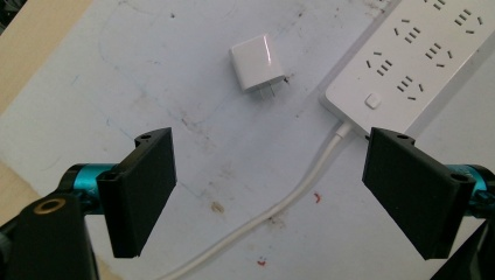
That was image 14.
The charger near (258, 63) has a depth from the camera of 0.259 m.
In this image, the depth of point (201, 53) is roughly 0.295 m.
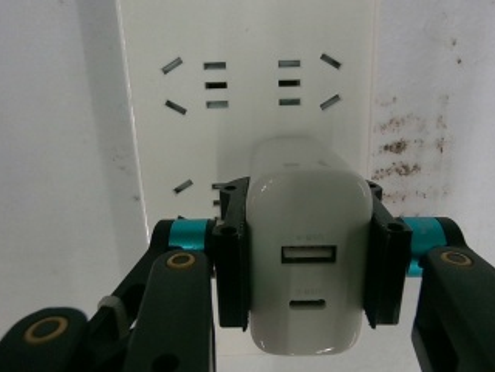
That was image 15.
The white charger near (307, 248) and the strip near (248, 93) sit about 0.060 m from each other.
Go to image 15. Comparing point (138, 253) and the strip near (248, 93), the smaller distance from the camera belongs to the strip near (248, 93).
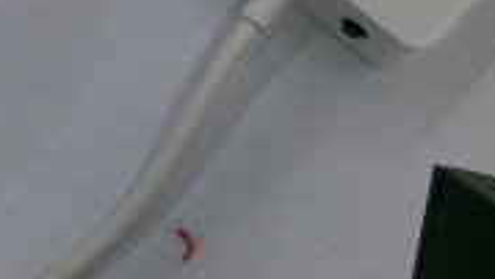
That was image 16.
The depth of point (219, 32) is 0.199 m.
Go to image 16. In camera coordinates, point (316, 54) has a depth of 0.204 m.
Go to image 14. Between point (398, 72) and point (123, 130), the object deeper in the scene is point (123, 130).
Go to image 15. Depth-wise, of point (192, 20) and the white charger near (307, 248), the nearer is the white charger near (307, 248).
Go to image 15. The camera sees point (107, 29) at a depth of 0.137 m.
